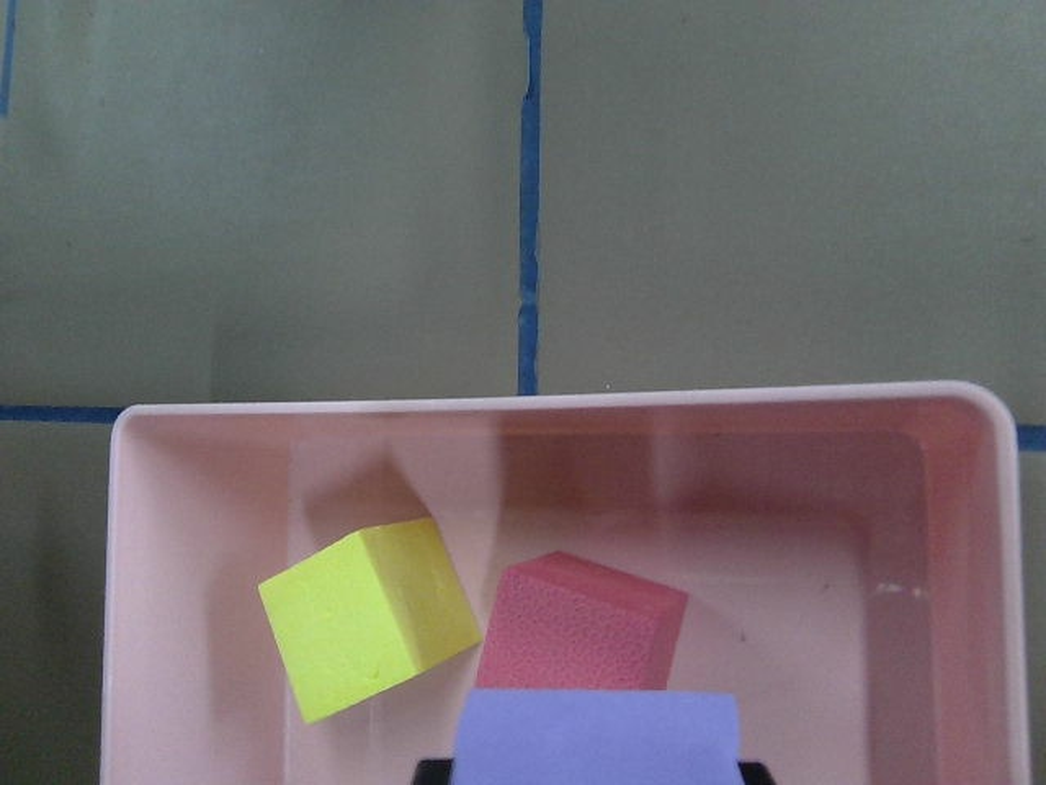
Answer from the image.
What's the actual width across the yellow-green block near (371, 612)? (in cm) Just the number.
7.9
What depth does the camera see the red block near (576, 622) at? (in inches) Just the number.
10.2
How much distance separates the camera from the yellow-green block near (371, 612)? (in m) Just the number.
0.293
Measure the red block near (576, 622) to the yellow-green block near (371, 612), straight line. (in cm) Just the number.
8.4
